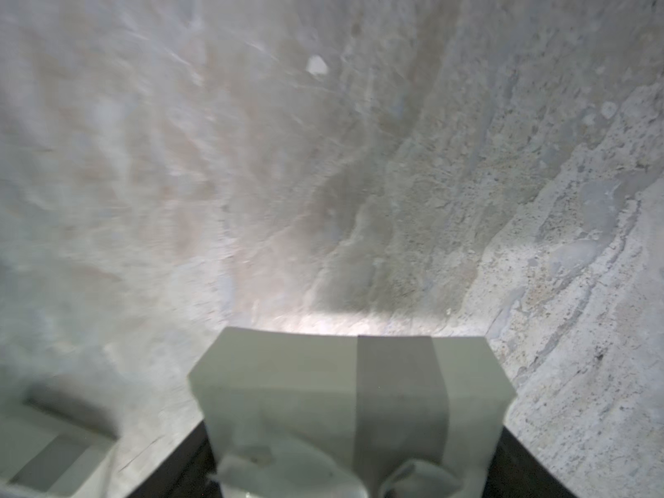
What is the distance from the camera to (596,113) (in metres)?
0.113

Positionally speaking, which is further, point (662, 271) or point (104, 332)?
point (104, 332)

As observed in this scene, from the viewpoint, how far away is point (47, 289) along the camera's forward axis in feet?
0.563

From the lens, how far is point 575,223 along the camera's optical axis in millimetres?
125

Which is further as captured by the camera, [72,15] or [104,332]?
[104,332]

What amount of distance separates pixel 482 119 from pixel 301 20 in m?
0.088

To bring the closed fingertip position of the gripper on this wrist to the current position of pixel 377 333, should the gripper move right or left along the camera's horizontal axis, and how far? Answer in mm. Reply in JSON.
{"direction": "right", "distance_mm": 20}

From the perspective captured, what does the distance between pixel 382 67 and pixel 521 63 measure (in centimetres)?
5.8

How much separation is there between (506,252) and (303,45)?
0.424 ft

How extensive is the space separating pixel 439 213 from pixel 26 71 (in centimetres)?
20.9

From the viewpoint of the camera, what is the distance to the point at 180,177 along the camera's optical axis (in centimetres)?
14.4

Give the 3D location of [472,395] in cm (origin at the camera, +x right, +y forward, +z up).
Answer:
(3.1, 6.1, -3.0)

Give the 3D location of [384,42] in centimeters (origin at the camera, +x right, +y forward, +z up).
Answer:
(2.3, 11.7, 8.2)

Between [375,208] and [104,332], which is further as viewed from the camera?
[104,332]

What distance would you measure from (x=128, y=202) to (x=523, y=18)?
0.655 ft

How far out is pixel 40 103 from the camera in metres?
0.144

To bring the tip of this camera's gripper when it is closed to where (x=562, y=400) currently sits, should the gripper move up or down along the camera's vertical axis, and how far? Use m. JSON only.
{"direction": "down", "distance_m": 0.028}

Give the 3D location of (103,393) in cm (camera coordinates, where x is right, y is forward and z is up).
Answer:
(-14.6, 18.6, -8.6)

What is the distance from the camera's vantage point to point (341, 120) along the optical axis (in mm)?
128

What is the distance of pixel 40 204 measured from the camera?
158 mm

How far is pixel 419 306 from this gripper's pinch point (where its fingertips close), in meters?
0.068

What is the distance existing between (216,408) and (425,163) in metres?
0.117

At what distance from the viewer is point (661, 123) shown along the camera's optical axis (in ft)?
0.363

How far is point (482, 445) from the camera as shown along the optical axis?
0.213 feet

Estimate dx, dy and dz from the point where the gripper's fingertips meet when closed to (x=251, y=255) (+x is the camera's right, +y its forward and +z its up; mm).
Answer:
(-47, 54, 46)
